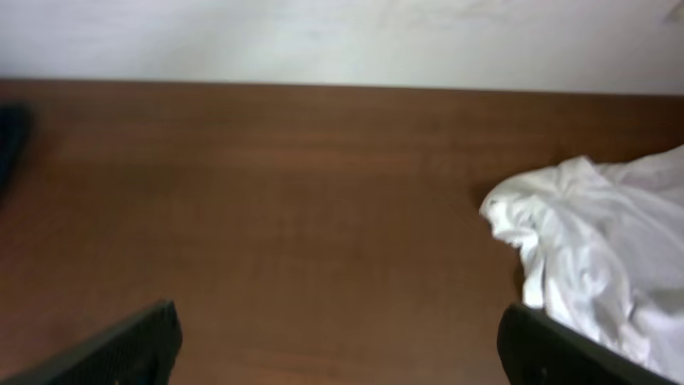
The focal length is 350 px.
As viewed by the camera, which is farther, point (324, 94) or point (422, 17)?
point (324, 94)

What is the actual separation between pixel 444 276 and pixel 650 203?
0.29 metres

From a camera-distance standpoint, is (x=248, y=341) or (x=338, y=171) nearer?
(x=248, y=341)

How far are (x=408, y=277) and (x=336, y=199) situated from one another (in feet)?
0.45

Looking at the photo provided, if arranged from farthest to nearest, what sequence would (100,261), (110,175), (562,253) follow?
(110,175) > (100,261) > (562,253)

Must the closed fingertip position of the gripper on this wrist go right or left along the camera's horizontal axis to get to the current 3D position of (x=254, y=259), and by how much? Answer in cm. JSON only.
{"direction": "left", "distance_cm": 10.8}

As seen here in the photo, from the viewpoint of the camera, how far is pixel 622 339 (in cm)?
38.6

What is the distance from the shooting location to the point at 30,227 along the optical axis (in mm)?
476

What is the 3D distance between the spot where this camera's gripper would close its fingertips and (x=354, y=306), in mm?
339

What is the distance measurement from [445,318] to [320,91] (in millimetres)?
369

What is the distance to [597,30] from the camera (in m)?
0.43

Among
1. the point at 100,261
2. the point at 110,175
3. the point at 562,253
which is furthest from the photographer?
the point at 110,175

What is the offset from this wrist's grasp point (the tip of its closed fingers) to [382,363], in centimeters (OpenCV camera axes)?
(4.9, 16.0, 29.7)

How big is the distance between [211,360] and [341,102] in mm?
391

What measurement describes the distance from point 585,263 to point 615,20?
29.4 centimetres

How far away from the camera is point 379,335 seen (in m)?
0.40

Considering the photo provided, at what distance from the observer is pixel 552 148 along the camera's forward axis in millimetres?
488

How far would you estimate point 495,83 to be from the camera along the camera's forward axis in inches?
20.75

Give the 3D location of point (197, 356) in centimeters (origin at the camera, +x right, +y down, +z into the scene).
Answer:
(-16.6, 19.4, 40.3)

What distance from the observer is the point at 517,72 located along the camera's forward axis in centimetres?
50.0

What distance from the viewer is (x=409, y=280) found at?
0.43 metres

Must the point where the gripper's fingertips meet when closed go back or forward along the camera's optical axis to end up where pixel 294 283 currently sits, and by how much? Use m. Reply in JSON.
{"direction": "forward", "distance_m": 0.336}

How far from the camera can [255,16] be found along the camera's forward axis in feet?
1.45

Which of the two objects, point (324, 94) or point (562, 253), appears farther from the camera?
point (324, 94)

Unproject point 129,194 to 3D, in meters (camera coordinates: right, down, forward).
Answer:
(-0.297, 0.004, 0.489)

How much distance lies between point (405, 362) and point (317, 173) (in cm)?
26.0

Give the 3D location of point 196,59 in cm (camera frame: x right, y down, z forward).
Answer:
(-21.6, -20.0, 52.3)
